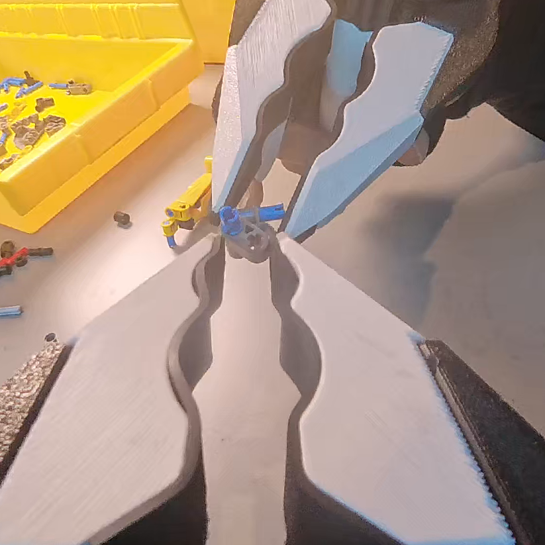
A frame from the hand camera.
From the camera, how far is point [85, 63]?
20.1 inches
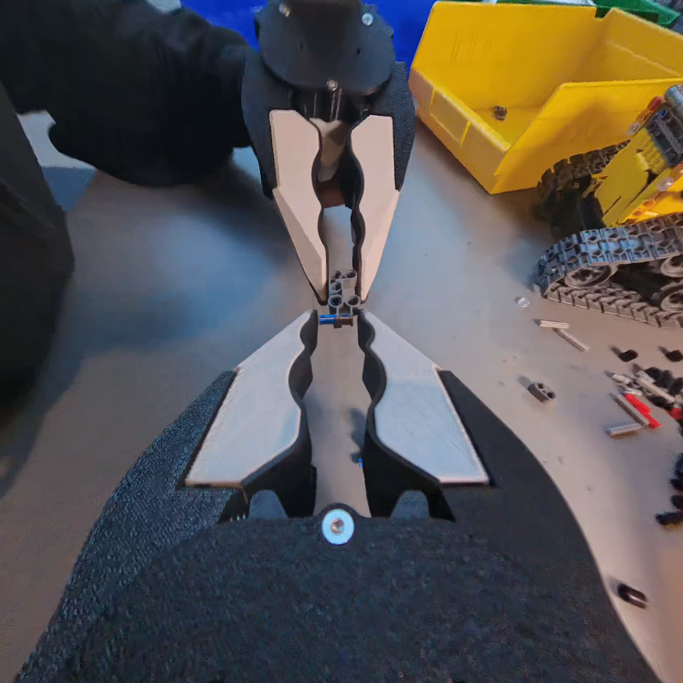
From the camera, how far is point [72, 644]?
1.6 inches
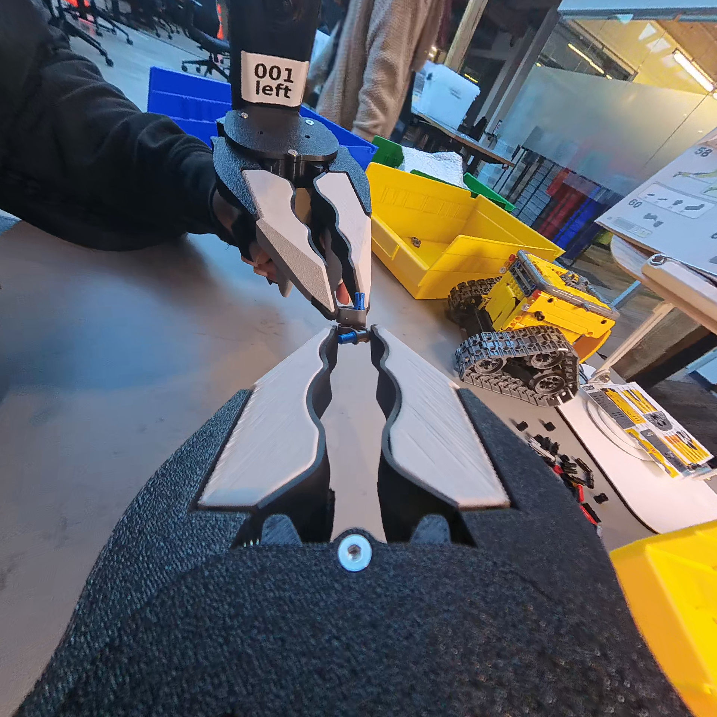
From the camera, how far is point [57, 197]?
10.0 inches
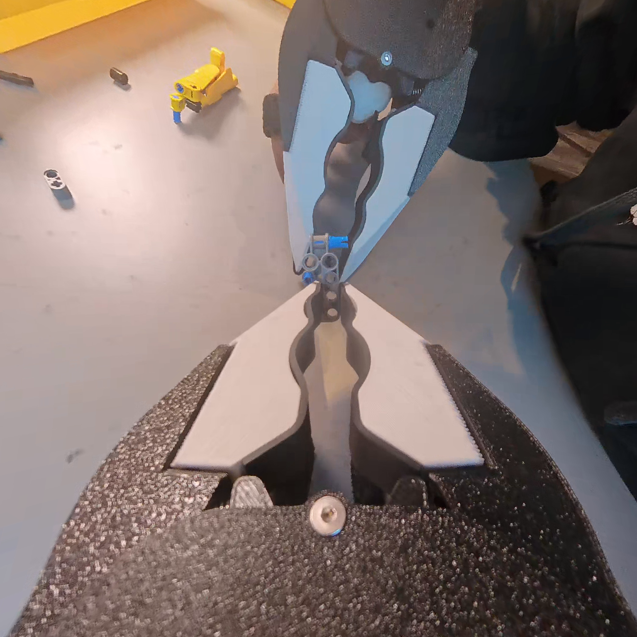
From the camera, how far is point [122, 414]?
5.7 inches
